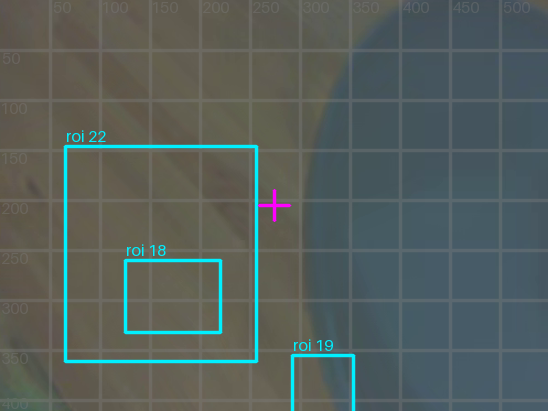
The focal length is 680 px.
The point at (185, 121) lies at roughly 42.0 cm from the camera.
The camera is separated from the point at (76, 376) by 46.4 cm.
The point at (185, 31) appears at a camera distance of 42.1 cm.
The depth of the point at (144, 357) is 43.3 cm.
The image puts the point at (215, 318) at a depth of 40.5 cm.
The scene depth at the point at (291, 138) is 38.1 cm.
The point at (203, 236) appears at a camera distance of 41.1 cm.
